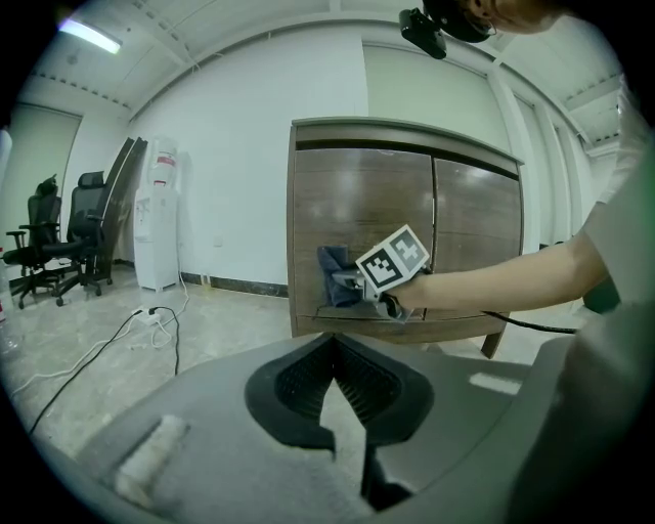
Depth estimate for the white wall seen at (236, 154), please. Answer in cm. 85.8 cm, roughly.
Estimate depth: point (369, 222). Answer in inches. About 14.0 in.
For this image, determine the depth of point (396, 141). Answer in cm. The camera is 31.3 cm from point (396, 141).
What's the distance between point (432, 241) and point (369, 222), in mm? Best guess: 169 mm.
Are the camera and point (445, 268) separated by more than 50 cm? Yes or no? No.
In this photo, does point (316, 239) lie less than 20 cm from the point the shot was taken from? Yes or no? No.
